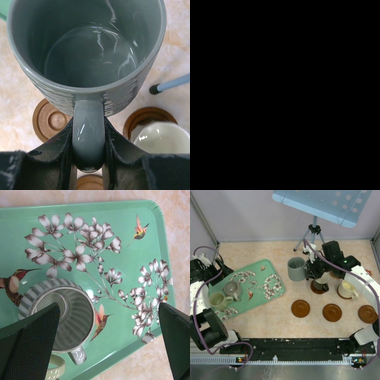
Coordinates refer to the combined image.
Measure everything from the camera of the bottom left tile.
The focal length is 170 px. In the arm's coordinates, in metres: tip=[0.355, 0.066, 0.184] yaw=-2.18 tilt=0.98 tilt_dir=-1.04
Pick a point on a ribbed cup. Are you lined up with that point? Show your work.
Ribbed cup: pixel (65, 313)
Spot straight below the gripper: (59, 296)
Error right in the image ≈ 0.011 m
Error up in the image ≈ -0.029 m
Image right, in the arm's axes = (cos(yaw), sin(yaw)) = (cos(-2.18), sin(-2.18)) = (-0.572, -0.820)
Image up, in the arm's axes = (-sin(yaw), cos(yaw)) = (0.820, -0.572)
Move = error right · image right + error up · image up = 0.011 · (-0.572, -0.820) + (-0.029) · (0.820, -0.572) = (-0.030, 0.008) m
Goal = tip + move = (0.355, 0.066) + (-0.030, 0.008) = (0.325, 0.074) m
Length of the move = √((-0.030)² + 0.008²) = 0.031 m
Lined up (within 0.02 m)? 0.031 ≥ 0.02, so no
